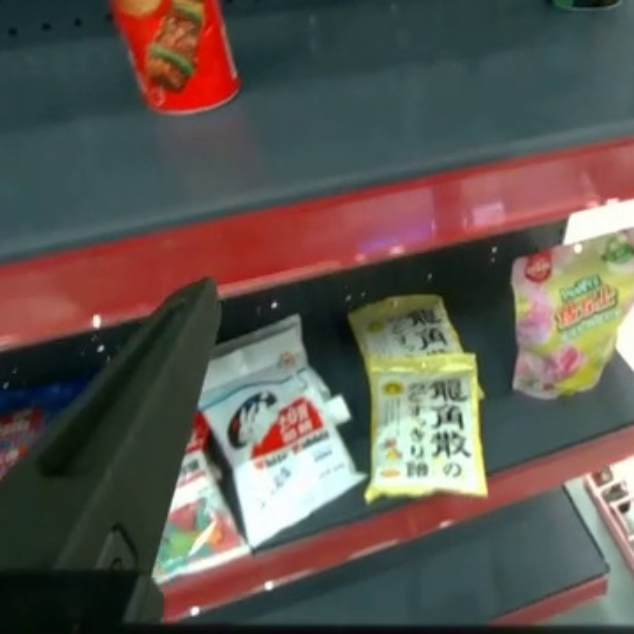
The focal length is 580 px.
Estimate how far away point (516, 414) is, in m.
0.713
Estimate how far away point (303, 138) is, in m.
0.357
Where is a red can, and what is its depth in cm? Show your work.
Position in the image: (175, 32)
Edge pixels: (133, 62), (226, 37)
Size in the image = √((226 − 133)² + (62 − 37)²) = 96 px
True size ≈ 6.1 cm
Depth = focal length × true size ÷ size in the image = 580 × 6.1 ÷ 96 = 36.9 cm
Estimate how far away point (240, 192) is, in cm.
31.4
